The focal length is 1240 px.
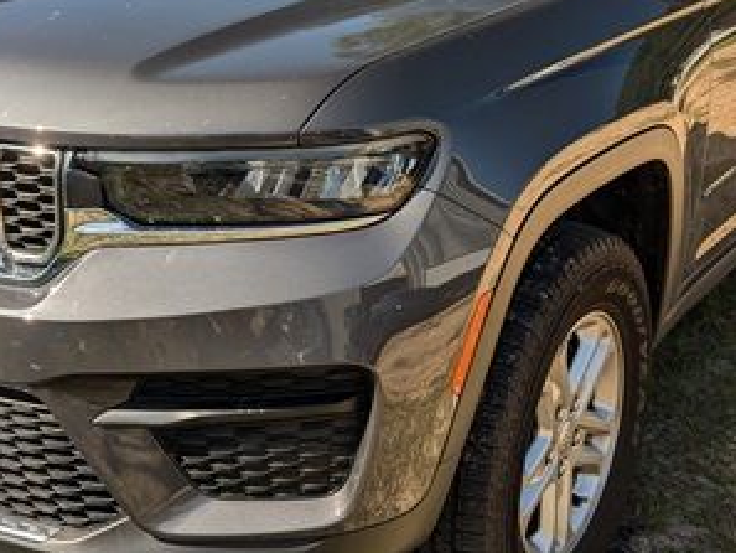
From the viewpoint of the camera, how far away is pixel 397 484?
2.00 meters

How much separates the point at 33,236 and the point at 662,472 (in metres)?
1.94

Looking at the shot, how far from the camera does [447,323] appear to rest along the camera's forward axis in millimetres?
1968

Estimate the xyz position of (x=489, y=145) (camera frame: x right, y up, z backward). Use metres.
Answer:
(0.20, 0.22, -2.04)

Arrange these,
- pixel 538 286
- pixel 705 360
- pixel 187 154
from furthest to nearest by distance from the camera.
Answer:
pixel 705 360 > pixel 538 286 > pixel 187 154

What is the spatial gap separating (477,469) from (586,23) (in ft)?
2.90

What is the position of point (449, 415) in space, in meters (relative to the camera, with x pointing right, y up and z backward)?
(0.13, -0.22, -2.05)

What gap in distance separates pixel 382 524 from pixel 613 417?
0.83 m

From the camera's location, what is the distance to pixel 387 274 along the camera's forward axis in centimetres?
188

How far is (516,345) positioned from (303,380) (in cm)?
46

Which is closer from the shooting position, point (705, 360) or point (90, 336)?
point (90, 336)

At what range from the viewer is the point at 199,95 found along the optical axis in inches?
73.9

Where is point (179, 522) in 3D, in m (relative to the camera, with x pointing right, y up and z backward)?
(-0.30, -0.38, -1.97)

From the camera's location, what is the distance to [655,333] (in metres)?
2.92

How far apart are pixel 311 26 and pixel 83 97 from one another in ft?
1.48

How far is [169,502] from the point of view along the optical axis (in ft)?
6.46

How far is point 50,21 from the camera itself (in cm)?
212

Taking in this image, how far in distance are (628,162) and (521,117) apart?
43 cm

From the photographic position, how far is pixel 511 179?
207cm

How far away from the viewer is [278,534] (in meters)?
1.96

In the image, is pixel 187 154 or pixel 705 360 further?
pixel 705 360

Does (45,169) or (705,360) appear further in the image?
(705,360)

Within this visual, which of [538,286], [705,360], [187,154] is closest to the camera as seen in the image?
[187,154]
